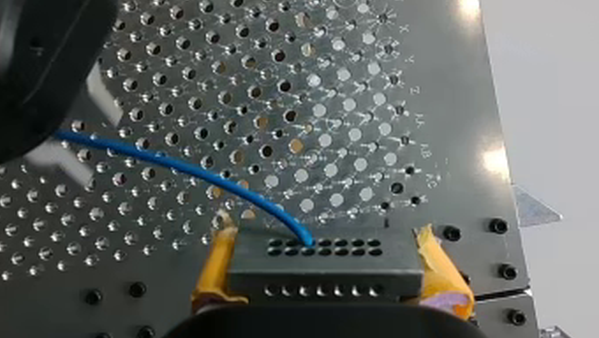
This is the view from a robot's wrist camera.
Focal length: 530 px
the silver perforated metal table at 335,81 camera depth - 13.6 inches
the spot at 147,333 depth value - 14.2 inches
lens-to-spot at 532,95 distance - 13.8 inches
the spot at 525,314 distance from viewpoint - 13.3 inches
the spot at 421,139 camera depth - 13.4 inches
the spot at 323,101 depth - 13.6 inches
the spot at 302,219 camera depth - 13.7 inches
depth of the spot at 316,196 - 13.7 inches
